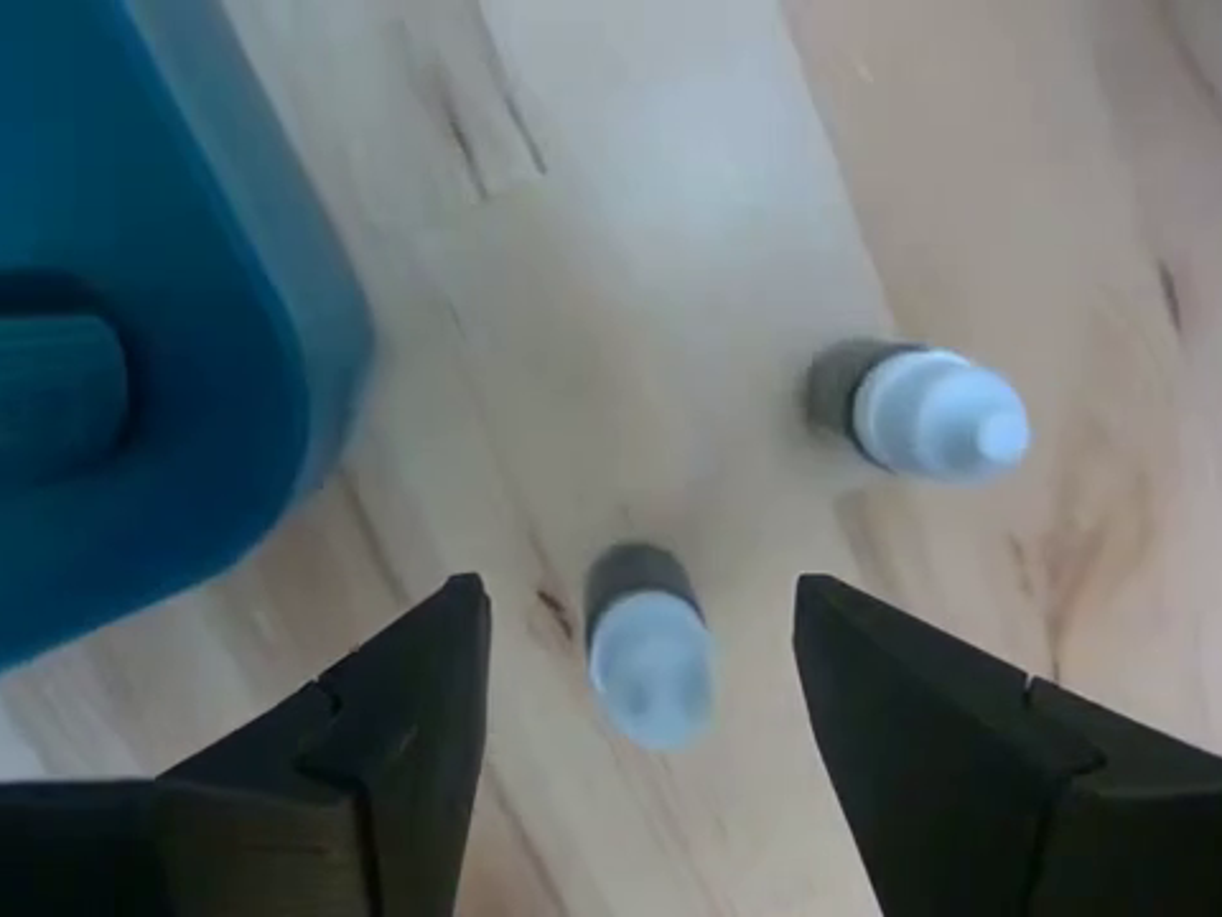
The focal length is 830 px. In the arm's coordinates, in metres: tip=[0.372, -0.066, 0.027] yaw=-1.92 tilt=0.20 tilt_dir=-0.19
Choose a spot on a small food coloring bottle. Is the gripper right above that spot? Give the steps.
Small food coloring bottle: pixel (645, 645)
Where the gripper would land: (642, 588)
Error right in the picture ≈ 0.000 m
Error up in the picture ≈ -0.005 m
Picture right, in the arm's axes = (cos(yaw), sin(yaw)) = (cos(-1.92), sin(-1.92)) = (-0.342, -0.940)
Picture up, in the arm's axes = (-sin(yaw), cos(yaw)) = (0.940, -0.342)
Move = error right · picture right + error up · picture up = 0.000 · (-0.342, -0.940) + (-0.005) · (0.940, -0.342) = (-0.005, 0.002) m
Goal = tip + move = (0.372, -0.066) + (-0.005, 0.002) = (0.367, -0.064) m
Distance to move = √((-0.005)² + 0.002²) = 0.005 m
Lined up (within 0.02 m)? 0.005 < 0.02, so yes
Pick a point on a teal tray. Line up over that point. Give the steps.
Teal tray: pixel (3, 207)
Where the gripper would land: (642, 588)
Error right in the picture ≈ -0.104 m
Error up in the picture ≈ 0.055 m
Picture right, in the arm's axes = (cos(yaw), sin(yaw)) = (cos(-1.92), sin(-1.92)) = (-0.342, -0.940)
Picture up, in the arm's axes = (-sin(yaw), cos(yaw)) = (0.940, -0.342)
Move = error right · picture right + error up · picture up = -0.104 · (-0.342, -0.940) + 0.055 · (0.940, -0.342) = (0.087, 0.079) m
Goal = tip + move = (0.372, -0.066) + (0.087, 0.079) = (0.459, 0.013) m
Distance to move = √(0.087² + 0.079²) = 0.118 m
Lined up already (within 0.02 m)? 0.118 ≥ 0.02, so no
